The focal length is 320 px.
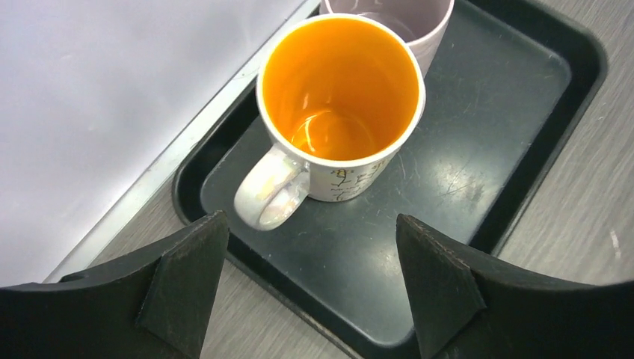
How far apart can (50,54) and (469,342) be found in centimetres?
22.7

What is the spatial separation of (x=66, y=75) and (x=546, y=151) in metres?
0.352

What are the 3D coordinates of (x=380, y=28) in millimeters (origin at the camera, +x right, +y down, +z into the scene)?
(35, -84, 176)

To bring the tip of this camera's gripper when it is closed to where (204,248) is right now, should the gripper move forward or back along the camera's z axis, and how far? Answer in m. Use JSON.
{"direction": "back", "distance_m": 0.030}

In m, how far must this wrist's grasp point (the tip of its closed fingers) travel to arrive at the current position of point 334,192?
0.084

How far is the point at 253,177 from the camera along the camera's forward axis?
17.2cm

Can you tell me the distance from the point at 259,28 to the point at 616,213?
0.354m

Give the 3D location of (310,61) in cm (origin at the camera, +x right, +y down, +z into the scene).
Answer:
(-0.4, -7.5, 20.1)

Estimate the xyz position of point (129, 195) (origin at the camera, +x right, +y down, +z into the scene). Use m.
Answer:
(-0.166, 0.012, 0.285)

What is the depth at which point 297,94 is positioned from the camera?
228mm

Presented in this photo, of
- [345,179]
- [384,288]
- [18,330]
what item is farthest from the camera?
[384,288]

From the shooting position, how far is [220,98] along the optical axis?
305 mm

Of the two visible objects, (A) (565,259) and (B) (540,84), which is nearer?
(A) (565,259)

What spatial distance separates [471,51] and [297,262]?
0.255 metres

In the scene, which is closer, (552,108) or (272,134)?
(272,134)

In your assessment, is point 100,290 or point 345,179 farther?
point 345,179

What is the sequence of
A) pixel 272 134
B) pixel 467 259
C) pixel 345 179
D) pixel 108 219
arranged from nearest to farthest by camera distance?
pixel 467 259 < pixel 272 134 < pixel 345 179 < pixel 108 219

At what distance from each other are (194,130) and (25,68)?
5.54 inches

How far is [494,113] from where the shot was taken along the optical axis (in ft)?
0.960

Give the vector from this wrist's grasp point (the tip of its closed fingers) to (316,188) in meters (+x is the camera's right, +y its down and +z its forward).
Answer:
(0.002, -0.013, 0.080)

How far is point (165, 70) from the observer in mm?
242

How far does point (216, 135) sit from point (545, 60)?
0.313 m

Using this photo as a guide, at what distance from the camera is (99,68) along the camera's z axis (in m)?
0.196

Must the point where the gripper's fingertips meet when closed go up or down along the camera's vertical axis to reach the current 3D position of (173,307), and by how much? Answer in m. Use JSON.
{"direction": "down", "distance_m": 0.019}

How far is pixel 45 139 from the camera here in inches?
7.77

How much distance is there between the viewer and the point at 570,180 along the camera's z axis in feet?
0.915

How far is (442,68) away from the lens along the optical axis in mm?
303
